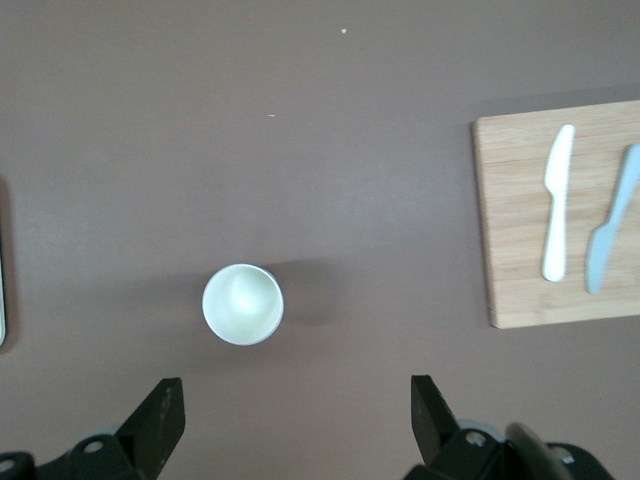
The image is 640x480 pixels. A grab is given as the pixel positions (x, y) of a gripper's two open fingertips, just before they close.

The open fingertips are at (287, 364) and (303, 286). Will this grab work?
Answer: No

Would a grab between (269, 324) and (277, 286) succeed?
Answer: No

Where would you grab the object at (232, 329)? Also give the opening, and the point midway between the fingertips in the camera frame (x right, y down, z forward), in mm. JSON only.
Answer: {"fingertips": [[220, 266], [279, 329]], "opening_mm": 90, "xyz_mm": [-76, 60, 405]}

